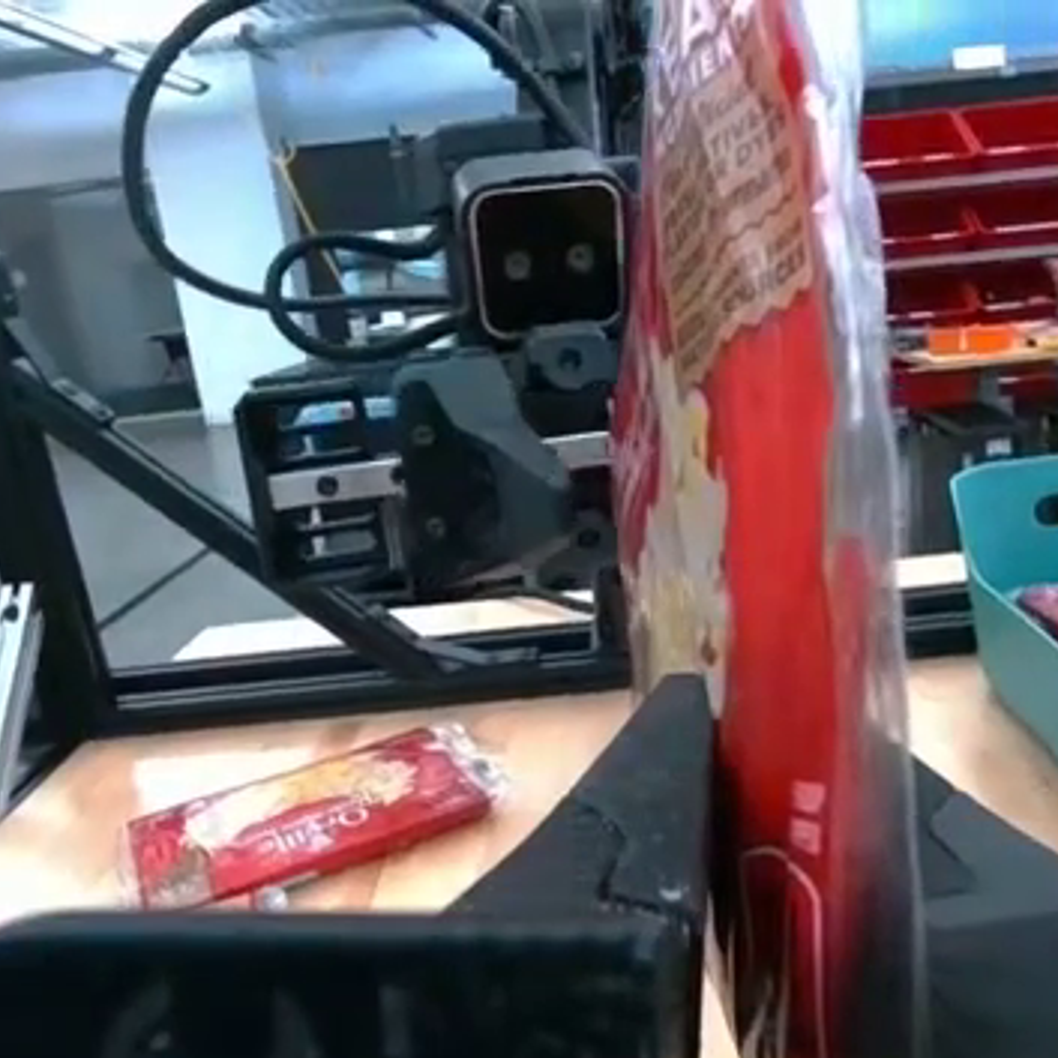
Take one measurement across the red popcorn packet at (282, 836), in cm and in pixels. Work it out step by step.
Actual span ≈ 17.4 cm
Endpoints: (132, 884), (494, 769)
Span in pixels = √((494 − 132)² + (884 − 769)²) = 380 px
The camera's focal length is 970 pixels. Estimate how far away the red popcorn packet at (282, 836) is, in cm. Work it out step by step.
Distance from the camera = focal length × actual span ÷ span in pixels = 970 × 17.4 ÷ 380 = 44.4 cm
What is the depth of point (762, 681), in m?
0.081
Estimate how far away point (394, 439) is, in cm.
27.1
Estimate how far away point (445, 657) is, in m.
0.600
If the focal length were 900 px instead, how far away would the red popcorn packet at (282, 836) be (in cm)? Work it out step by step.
Distance from the camera = focal length × actual span ÷ span in pixels = 900 × 17.4 ÷ 380 = 41.2 cm
